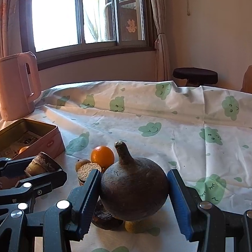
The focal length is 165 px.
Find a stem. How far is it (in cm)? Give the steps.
Pixel: (124, 154)
Endpoints: (121, 141), (127, 164)
Size in the image = sqrt((127 - 121)^2 + (164 - 141)^2) = 24 px
Real size ≈ 1.5 cm
Distance from the camera = focal length * real size / size in the image = 165 * 1.5 / 24 = 10.3 cm
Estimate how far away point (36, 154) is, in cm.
22.7
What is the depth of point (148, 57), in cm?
211.8
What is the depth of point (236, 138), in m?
0.280
